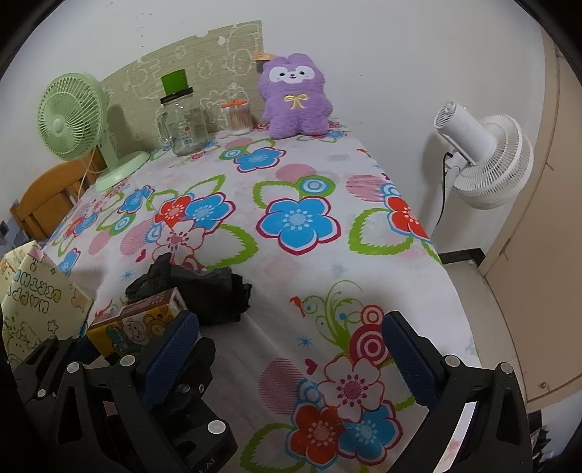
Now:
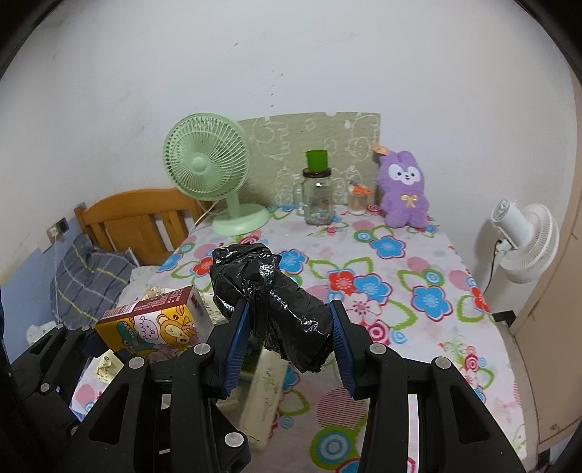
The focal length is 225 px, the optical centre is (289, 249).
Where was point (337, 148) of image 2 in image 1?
[213, 68]
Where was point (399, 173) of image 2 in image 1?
[282, 73]
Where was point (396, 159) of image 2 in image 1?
[282, 62]
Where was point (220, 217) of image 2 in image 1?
[103, 173]
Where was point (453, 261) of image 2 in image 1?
[360, 164]
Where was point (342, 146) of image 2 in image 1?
[218, 64]
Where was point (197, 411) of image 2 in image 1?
on the gripper
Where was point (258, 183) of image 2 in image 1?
[140, 130]
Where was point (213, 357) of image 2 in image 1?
on the gripper
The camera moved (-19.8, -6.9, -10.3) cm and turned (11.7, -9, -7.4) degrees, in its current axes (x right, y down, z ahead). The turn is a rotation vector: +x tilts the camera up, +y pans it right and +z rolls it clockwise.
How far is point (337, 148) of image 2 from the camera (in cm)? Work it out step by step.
In image 1: (213, 68)
Lens distortion: too large to triangulate
Depth by eye ~ 58.1 cm
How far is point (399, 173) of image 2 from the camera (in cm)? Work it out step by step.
In image 1: (282, 73)
Lens distortion: too large to triangulate
Depth by eye ~ 50.3 cm
